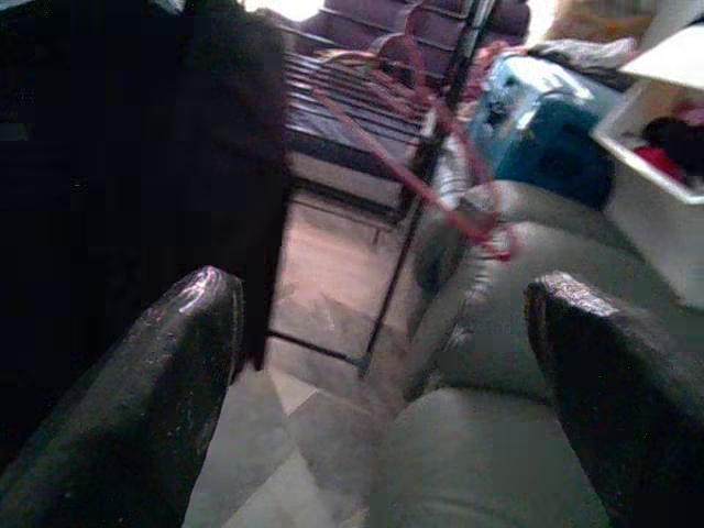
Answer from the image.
Q1. Which is closer: the spot at (185, 321), the spot at (538, 227)?
A1. The spot at (185, 321) is in front.

Q2. Give me the range from the camera to the spot at (501, 462). In cm, please.
A2. About 44.3 cm.

Q3. In three-dimensional space, how far apart are the spot at (153, 450) and the spot at (501, 462), in cm?
A3. Around 45.3 cm.

